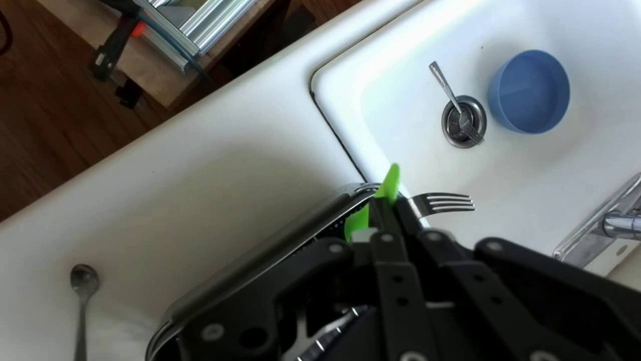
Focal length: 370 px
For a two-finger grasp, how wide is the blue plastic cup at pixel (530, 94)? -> 17.6 centimetres
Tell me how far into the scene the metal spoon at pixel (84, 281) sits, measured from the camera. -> 42.9 centimetres
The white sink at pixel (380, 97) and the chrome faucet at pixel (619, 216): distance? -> 45.0 centimetres
